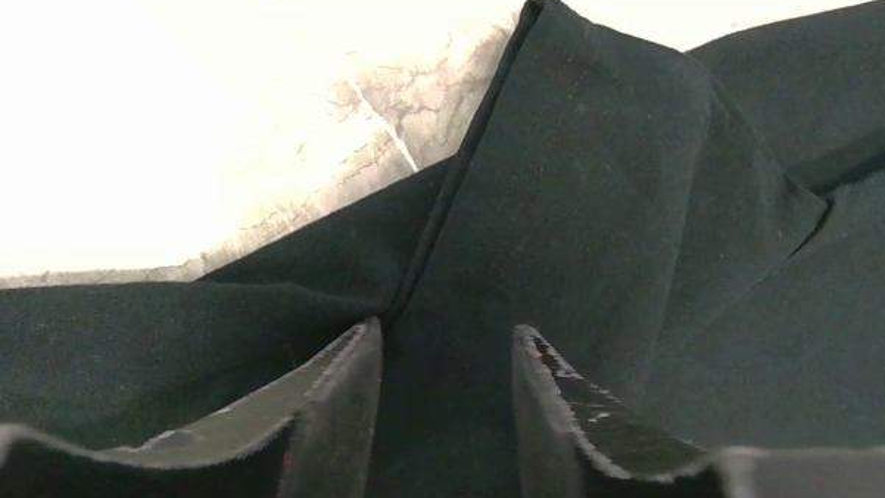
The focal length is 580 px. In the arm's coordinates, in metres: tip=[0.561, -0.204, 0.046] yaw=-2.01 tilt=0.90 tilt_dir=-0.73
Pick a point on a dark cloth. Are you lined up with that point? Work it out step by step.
Dark cloth: pixel (711, 220)
Spot straight below the gripper: (438, 333)
Gap right in the picture ≈ 0.091 m
Gap up in the picture ≈ 0.033 m
Picture right, in the arm's axes = (cos(yaw), sin(yaw)) = (cos(-2.01), sin(-2.01)) = (-0.425, -0.905)
Picture up, in the arm's axes = (-sin(yaw), cos(yaw)) = (0.905, -0.425)
Move = gap right × picture right + gap up × picture up = 0.091 × (-0.425, -0.905) + 0.033 × (0.905, -0.425) = (-0.009, -0.096) m
Goal = tip + move = (0.561, -0.204) + (-0.009, -0.096) = (0.552, -0.300) m
Distance to move = √((-0.009)² + (-0.096)²) = 0.096 m
Lined up (within 0.02 m)? 0.096 ≥ 0.02, so no
